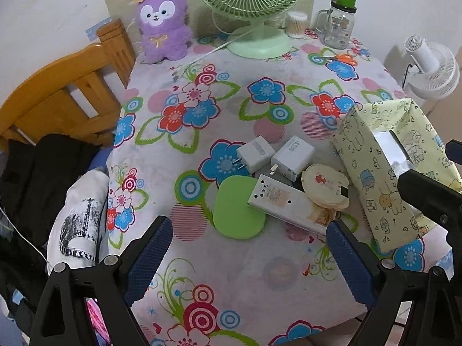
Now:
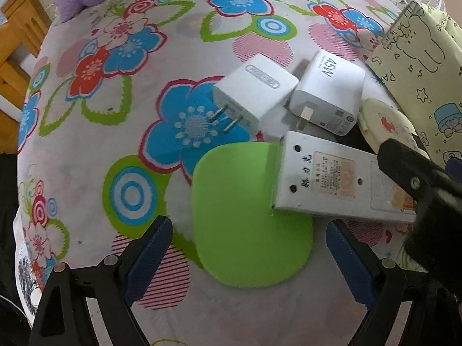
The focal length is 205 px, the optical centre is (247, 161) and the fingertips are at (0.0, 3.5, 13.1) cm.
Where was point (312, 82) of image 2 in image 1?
[281, 154]
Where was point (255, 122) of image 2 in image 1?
[249, 168]
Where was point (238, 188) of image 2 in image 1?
[237, 194]
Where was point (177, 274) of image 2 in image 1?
[200, 225]
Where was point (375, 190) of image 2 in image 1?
[297, 208]
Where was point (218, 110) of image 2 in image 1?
[237, 159]
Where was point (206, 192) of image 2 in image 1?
[224, 193]
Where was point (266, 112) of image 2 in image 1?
[255, 164]
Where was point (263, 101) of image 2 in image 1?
[255, 159]
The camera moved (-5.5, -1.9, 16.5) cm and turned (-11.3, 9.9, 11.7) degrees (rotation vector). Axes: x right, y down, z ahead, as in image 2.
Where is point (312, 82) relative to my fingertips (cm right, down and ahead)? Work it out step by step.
In image 1: (281, 154)
Lens distortion: too large to triangulate
Depth ≈ 12.5 cm
Right of the camera ≈ 4.3 cm
Down from the camera ≈ -5.3 cm
Offset = (right, down, depth) − fingertips = (4.3, -5.3, 12.5) − (0.0, 3.5, 13.1) = (4.3, -8.8, -0.6) cm
Between the fingers? no
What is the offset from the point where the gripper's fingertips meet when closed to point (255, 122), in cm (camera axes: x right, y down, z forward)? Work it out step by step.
In image 1: (249, 168)
Lens distortion: small
Corrected for the turn = (249, 168) rotated by (11.3, -9.9, -11.7) degrees = (210, 130)
Shift in x = 210 − 255 = -45 px
Pixels from centre = 210 − 247 = -37 px
Depth = (focal length × move right − pixels from centre × move ahead) / shift = (205 × (-5.5) − (-37) × 16.5) / (-45) = (-1127.5 − (-610.5)) / (-45) = -517 / (-45) = 11.5 cm
Right of the camera = (x − centre x) × depth / focal length = (255 − 247) × 11.5 / 205 = 0.4 cm
Down from the camera = (y − centre y) × depth / focal length = (122 − 161) × 11.5 / 205 = -2.2 cm
Offset = (right, down, depth) − fingertips = (0.4, -2.2, 11.5) − (0.0, 3.5, 13.1) = (0.4, -5.7, -1.6) cm
Between the fingers? no
